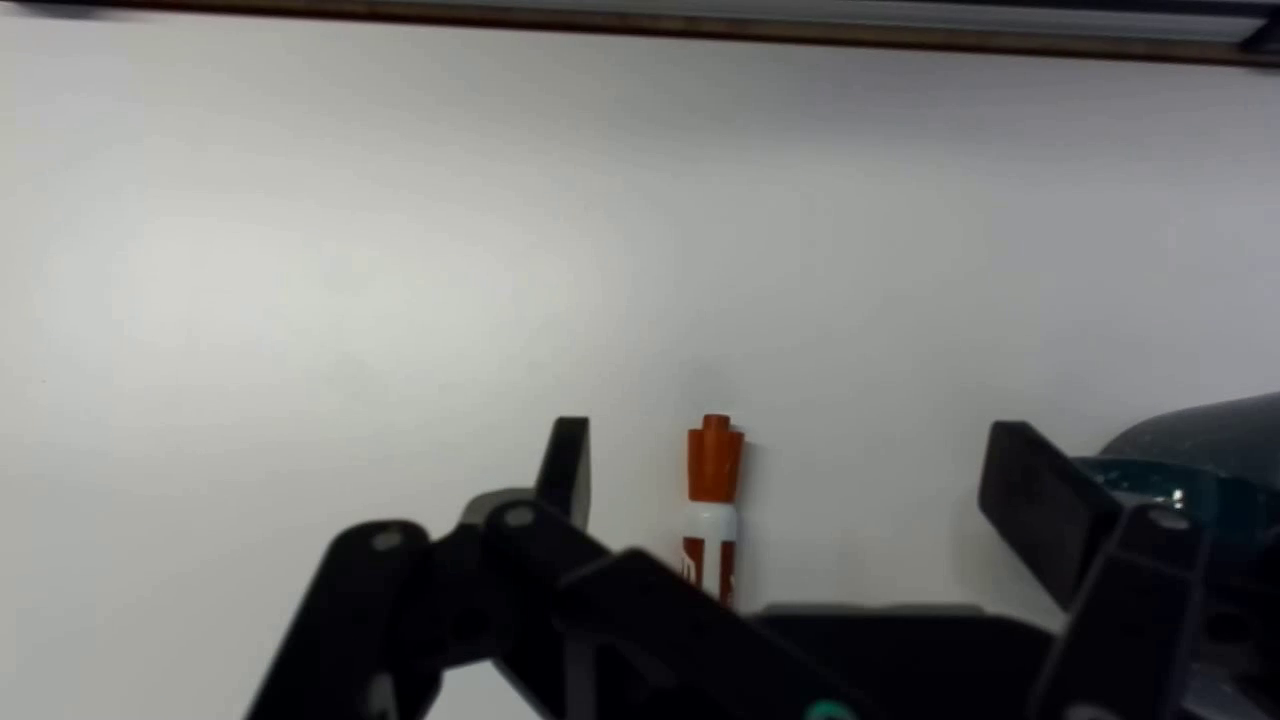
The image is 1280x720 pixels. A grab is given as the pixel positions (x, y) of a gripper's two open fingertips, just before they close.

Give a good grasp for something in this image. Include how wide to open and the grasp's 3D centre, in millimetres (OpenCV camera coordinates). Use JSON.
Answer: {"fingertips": [[651, 493], [770, 502]], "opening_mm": 39, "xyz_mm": [22, 45, 242]}

